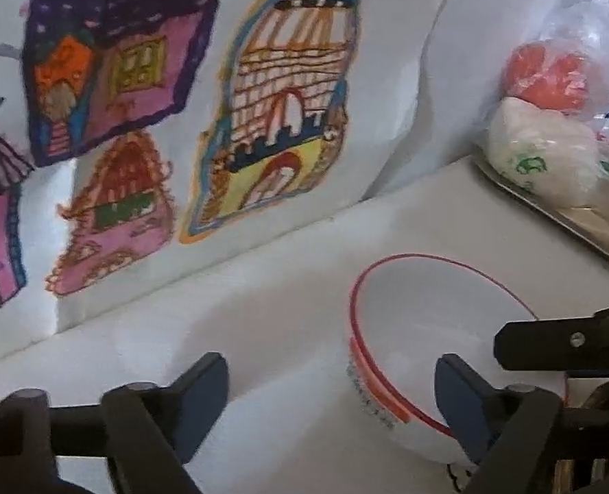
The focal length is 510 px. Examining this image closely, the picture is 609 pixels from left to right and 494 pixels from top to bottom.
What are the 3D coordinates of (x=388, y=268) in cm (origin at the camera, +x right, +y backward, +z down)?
(3.0, -18.2, 0.8)

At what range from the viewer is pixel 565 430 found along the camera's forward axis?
0.083m

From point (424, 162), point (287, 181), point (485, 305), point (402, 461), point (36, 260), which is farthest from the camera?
point (424, 162)

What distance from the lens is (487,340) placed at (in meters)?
0.190

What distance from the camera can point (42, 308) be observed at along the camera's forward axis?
0.151 metres

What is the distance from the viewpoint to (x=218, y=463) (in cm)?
14.6

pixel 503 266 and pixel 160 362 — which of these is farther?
pixel 503 266

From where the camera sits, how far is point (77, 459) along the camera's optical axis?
12.9cm

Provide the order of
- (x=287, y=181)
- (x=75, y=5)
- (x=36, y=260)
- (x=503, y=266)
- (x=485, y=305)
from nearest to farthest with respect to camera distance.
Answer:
(x=75, y=5) → (x=36, y=260) → (x=485, y=305) → (x=287, y=181) → (x=503, y=266)

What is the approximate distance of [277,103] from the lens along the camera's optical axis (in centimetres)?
18.3

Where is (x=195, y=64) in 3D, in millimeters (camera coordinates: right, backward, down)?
(-32, -142, -54)

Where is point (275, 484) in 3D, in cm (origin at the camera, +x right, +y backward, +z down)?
(-1.0, -14.7, 7.3)

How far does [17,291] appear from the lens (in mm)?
140

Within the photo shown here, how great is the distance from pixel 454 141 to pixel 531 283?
0.128 meters

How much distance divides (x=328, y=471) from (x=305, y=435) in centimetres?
1.5

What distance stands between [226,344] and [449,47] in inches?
8.20

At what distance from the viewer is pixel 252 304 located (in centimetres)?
20.3

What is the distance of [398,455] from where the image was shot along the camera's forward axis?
0.551 ft

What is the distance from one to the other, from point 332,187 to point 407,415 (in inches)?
5.20

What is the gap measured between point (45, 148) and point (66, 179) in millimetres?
14

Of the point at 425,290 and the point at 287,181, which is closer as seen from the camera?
the point at 425,290

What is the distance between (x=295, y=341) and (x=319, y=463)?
52mm

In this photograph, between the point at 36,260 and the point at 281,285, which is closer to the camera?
the point at 36,260
